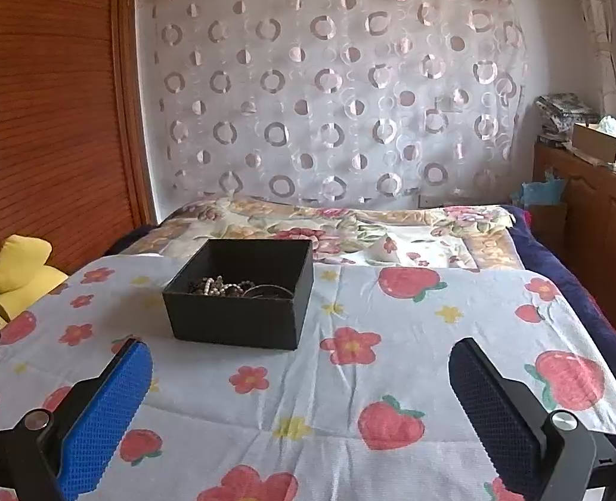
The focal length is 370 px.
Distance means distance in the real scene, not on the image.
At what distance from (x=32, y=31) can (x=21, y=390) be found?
3.386ft

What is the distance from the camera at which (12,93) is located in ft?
2.282

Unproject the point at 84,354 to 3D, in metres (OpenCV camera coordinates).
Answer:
(-0.230, 0.110, 0.320)

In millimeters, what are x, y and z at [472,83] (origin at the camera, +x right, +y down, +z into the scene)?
(954, -950, 1811)

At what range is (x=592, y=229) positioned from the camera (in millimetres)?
1348

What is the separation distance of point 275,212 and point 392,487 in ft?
4.440

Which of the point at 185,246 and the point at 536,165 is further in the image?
the point at 536,165

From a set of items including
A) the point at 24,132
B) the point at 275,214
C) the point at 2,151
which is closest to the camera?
the point at 2,151

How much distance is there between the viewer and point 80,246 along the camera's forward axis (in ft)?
3.499

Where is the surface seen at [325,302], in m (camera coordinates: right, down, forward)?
(0.020, 0.057, 0.404)

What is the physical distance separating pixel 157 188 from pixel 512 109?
2.356 m

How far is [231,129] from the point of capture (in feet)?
7.038

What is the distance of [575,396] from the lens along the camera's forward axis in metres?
0.231

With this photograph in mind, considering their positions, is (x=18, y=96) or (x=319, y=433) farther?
(x=18, y=96)

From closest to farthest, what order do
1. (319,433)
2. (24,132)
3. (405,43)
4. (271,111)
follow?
1. (319,433)
2. (24,132)
3. (405,43)
4. (271,111)

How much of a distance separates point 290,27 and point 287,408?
211.9 centimetres

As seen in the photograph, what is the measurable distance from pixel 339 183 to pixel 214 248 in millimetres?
1835

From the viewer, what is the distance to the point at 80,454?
0.060m

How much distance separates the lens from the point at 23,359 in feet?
0.993

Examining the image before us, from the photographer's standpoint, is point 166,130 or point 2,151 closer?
point 2,151

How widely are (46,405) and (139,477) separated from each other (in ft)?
0.427

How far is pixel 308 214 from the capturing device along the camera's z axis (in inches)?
59.07

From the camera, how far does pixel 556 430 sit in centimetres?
5.8
